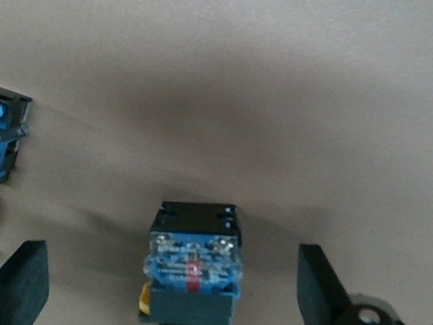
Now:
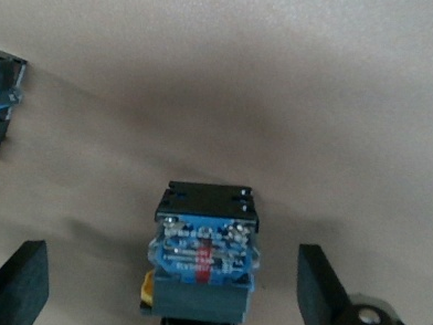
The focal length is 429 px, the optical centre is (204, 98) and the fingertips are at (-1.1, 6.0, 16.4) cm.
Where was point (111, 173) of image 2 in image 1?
[111, 193]
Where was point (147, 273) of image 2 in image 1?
[144, 285]
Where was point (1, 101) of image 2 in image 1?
[10, 136]
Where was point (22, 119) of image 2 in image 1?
[29, 150]
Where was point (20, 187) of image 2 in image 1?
[29, 210]
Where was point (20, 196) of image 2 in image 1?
[29, 218]
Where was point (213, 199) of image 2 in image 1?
[200, 217]
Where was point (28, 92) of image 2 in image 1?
[33, 125]
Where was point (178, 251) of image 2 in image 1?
[170, 264]
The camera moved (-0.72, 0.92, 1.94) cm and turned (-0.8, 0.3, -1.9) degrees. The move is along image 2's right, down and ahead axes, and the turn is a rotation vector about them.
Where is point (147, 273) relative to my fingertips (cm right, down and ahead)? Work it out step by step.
In image 1: (144, 285)
Lens distortion: small
With the camera's turn undone = (144, 285) rotated by (0.8, -0.3, 1.9) degrees = (136, 276)
Shift in x = 136 − 147 = -11 px
Pixels from centre = 136 − 204 = -68 px
Depth = (focal length × move right − pixels from centre × move ahead) ÷ shift = (429 × (-0.72) − (-68) × 1.94) ÷ (-11) = (-308.88 − (-131.92)) ÷ (-11) = -176.96 ÷ (-11) = 16.1 cm
Right of the camera = (x − centre x) × depth ÷ focal length = (147 − 204) × 16.1 ÷ 429 = -2.1 cm
Down from the camera = (y − centre y) × depth ÷ focal length = (273 − 98) × 16.1 ÷ 429 = 6.6 cm
From the fingertips = (right, down, depth) − fingertips = (-2.1, 6.6, 16.1) − (-1.1, 6.0, 16.4) = (-1.0, 0.6, -0.3) cm
Would the fingertips close on that exact spot? yes
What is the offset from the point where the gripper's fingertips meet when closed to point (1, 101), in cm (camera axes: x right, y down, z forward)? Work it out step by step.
In image 1: (10, 136)
Lens distortion: small
With the camera's turn undone = (10, 136) rotated by (0.8, -0.3, 1.9) degrees = (6, 124)
Shift in y = 124 − 101 = 23 px
Pixels from centre = 124 − 98 = 26 px
Depth = (focal length × move down − pixels from centre × move ahead) ÷ shift = (429 × 0.92 − 26 × 1.94) ÷ 23 = (394.68 − 50.44) ÷ 23 = 344.24 ÷ 23 = 15.0 cm
Right of the camera = (x − centre x) × depth ÷ focal length = (1 − 204) × 15.0 ÷ 429 = -7.1 cm
Down from the camera = (y − centre y) × depth ÷ focal length = (101 − 98) × 15.0 ÷ 429 = 0.1 cm
From the fingertips = (right, down, depth) − fingertips = (-7.1, 0.1, 15.0) − (-1.1, 6.0, 16.4) = (-6.0, -5.9, -1.4) cm
Would the fingertips close on that exact spot? no
